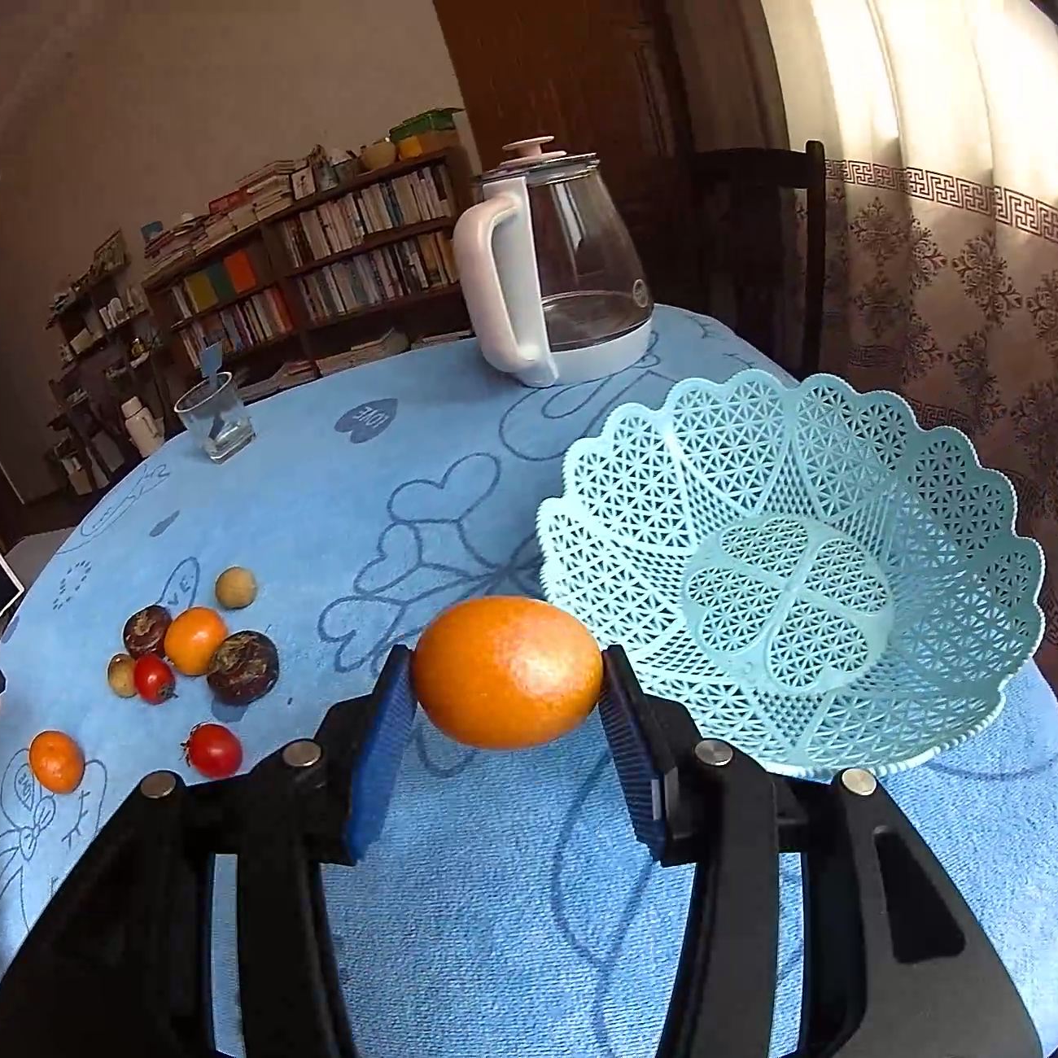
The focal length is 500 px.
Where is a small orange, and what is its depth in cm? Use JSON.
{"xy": [506, 670], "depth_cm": 10.3}
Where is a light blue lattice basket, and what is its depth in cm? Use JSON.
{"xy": [809, 567], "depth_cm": 20.2}
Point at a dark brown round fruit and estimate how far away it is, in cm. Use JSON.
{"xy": [244, 666], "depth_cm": 22.0}
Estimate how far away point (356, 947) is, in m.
0.127
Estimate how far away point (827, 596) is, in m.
0.188
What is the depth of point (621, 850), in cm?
14.0
